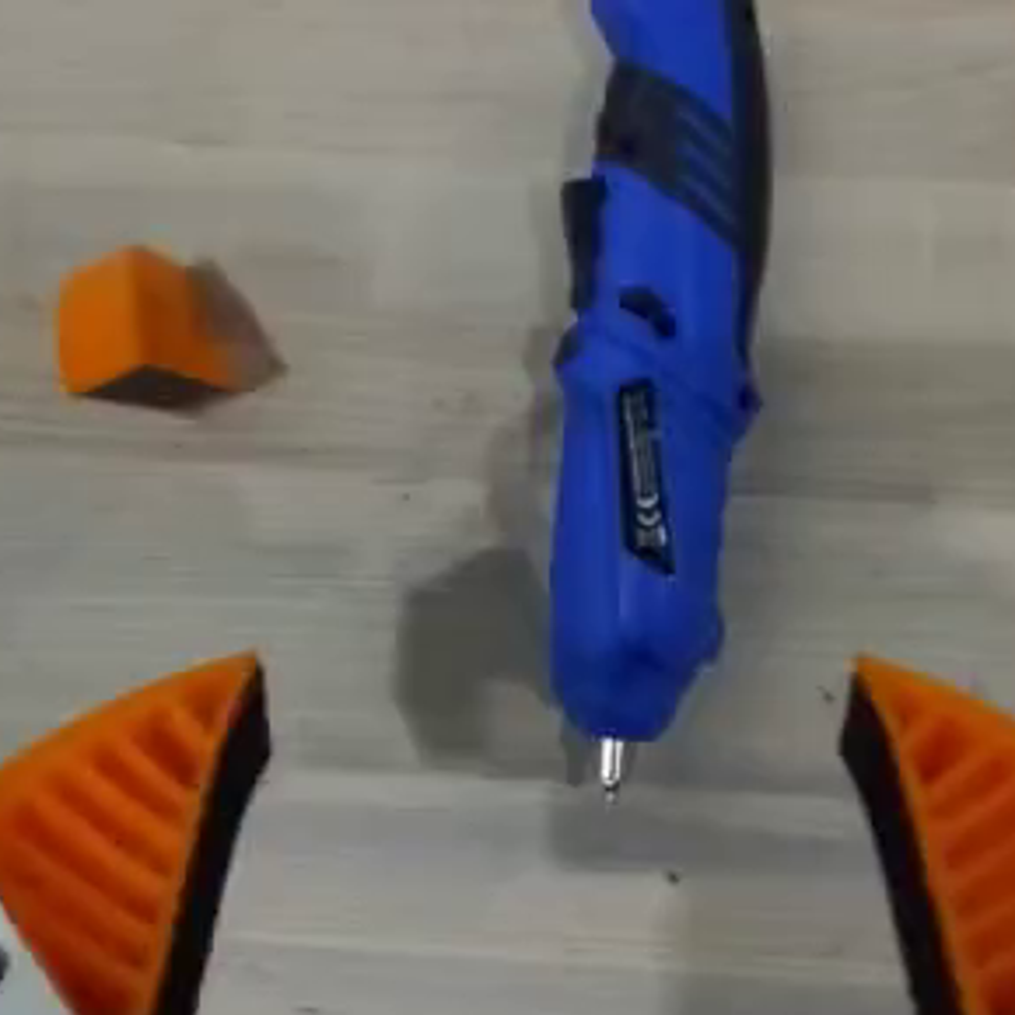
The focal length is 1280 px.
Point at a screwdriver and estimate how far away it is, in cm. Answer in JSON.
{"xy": [656, 386], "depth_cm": 33.1}
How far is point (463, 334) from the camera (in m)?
0.372
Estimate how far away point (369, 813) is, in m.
0.389
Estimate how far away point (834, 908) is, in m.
0.388
